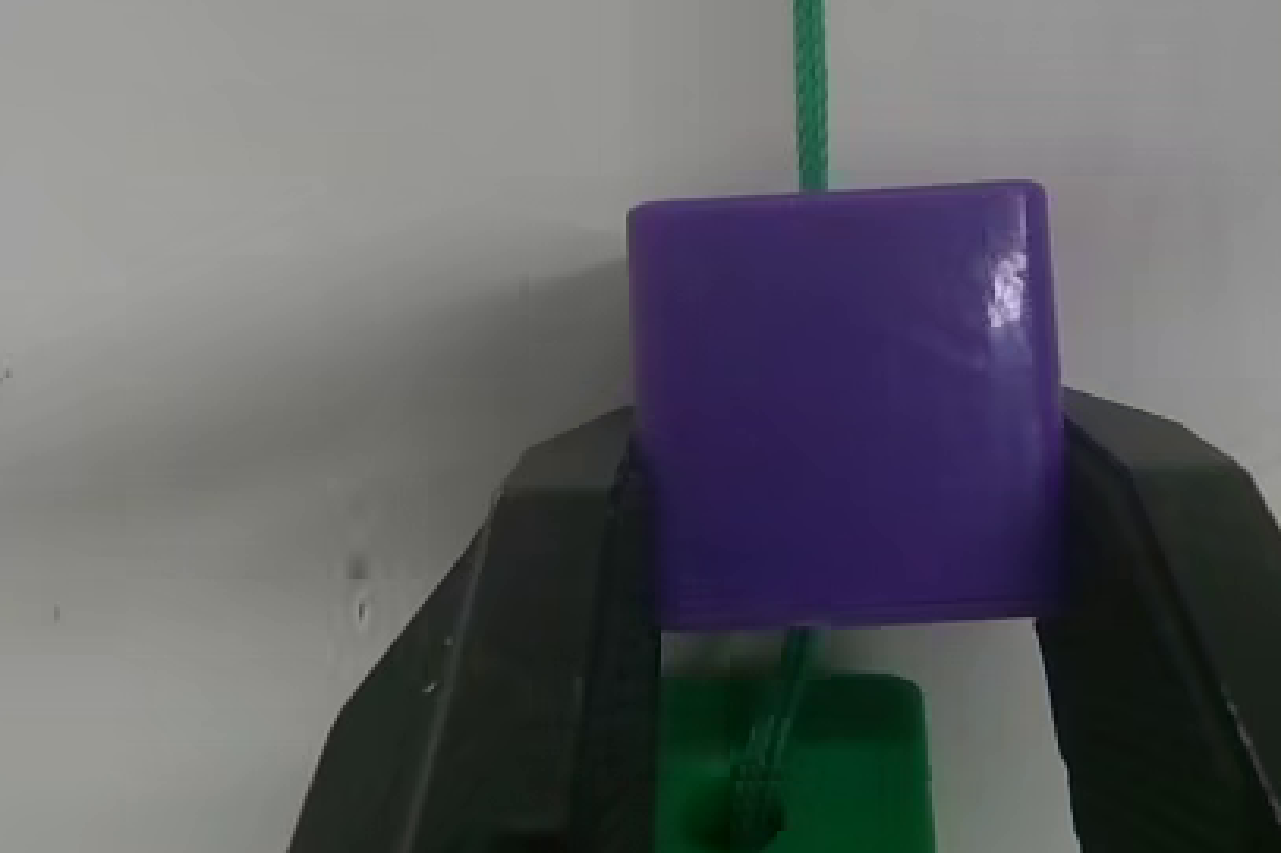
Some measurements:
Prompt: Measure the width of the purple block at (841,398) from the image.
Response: about 28 millimeters

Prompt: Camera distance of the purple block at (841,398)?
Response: about 83 millimeters

